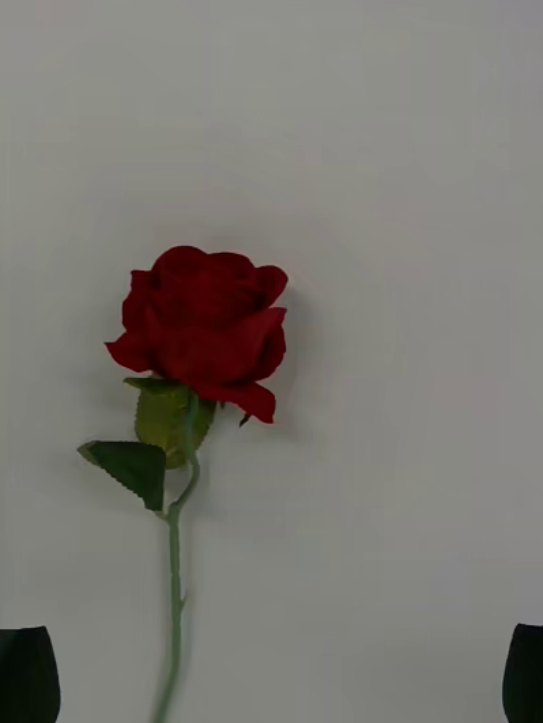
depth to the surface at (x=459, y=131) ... 27.7 cm
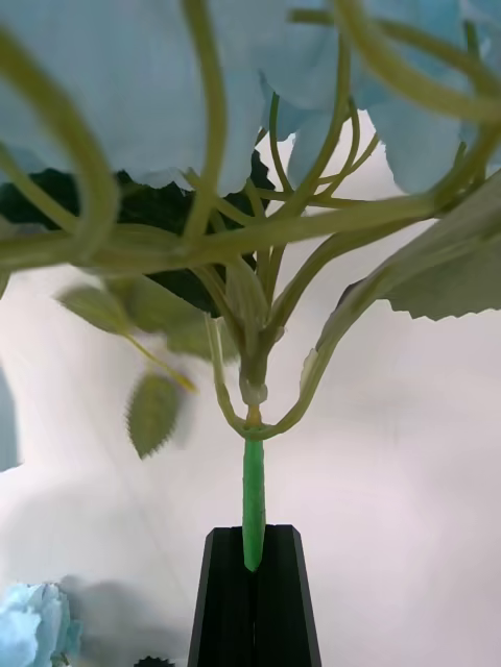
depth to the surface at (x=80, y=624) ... 26.0 cm
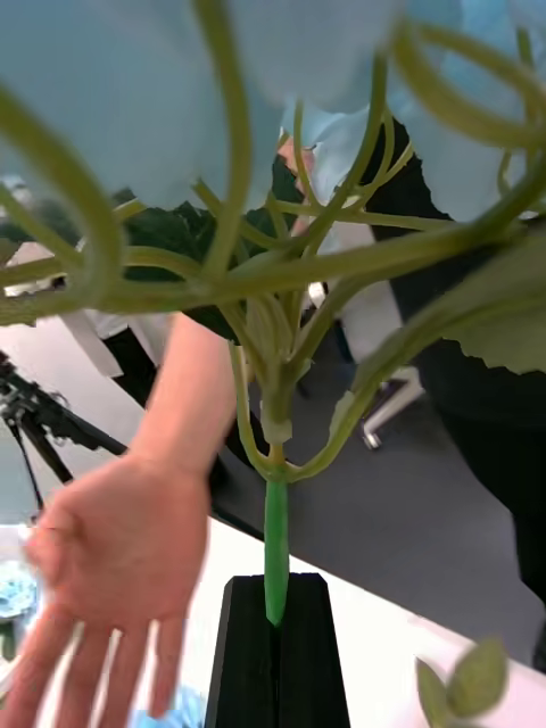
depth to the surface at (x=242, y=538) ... 68.2 cm
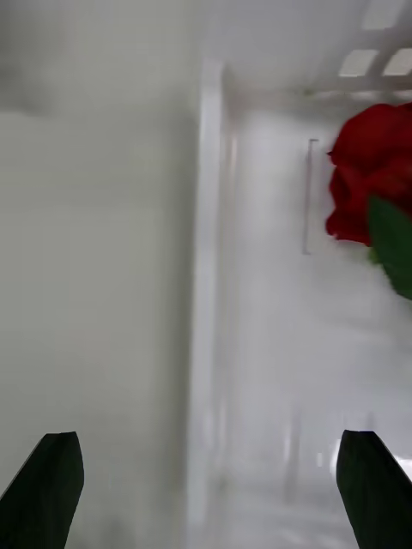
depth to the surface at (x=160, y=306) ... 24.2 cm
